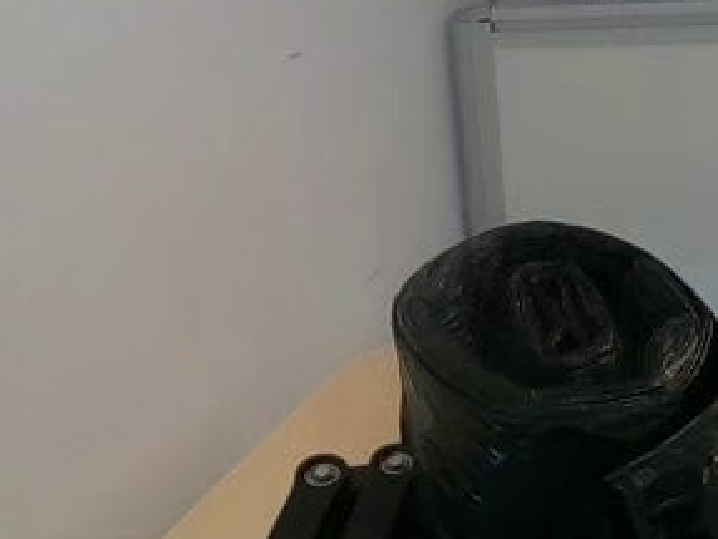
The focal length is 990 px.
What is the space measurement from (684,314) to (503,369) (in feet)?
0.089

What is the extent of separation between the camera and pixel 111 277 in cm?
51.4

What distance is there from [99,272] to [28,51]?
0.359ft

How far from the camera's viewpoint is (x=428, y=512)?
148mm

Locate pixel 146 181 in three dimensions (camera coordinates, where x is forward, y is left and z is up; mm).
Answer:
(528, 106, 44)

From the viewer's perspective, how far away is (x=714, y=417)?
12.6 centimetres

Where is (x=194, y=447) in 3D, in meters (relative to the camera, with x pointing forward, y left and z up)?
(0.589, 0.092, -0.103)

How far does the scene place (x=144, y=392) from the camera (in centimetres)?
54.4

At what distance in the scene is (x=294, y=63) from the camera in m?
0.637

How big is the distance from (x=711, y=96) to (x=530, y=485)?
67.8 cm

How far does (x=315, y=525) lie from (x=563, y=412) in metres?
0.049

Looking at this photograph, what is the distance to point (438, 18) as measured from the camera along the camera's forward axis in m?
0.816

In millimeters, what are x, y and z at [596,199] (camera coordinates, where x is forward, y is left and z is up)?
(810, -198, 59)

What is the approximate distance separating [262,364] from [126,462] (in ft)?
0.416

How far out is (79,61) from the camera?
1.569 ft

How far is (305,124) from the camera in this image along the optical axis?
65.7cm

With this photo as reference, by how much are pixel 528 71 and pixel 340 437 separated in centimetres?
37.1

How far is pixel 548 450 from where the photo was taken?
124mm
